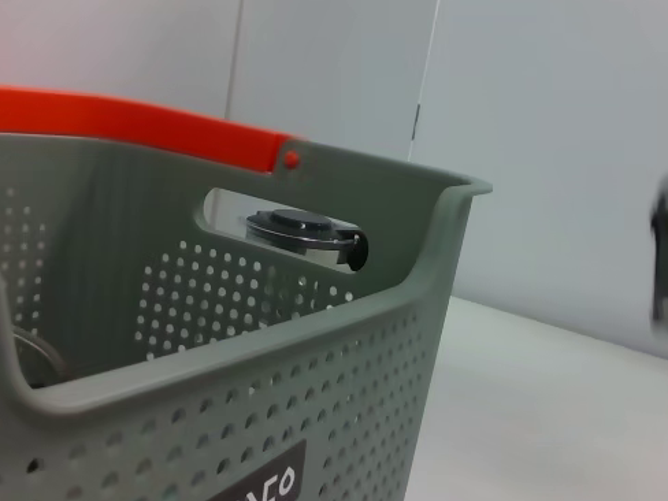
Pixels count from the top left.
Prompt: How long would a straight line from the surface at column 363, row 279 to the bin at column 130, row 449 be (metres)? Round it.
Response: Looks like 0.24 metres.

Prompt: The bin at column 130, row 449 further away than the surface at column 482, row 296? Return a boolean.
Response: False

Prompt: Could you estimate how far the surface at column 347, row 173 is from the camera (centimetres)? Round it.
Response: Around 43 centimetres.

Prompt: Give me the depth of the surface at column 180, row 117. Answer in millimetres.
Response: Roughly 472 millimetres from the viewpoint.

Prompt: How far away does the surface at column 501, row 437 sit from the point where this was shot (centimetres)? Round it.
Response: Its depth is about 58 centimetres.

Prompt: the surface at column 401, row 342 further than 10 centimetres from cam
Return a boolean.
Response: True

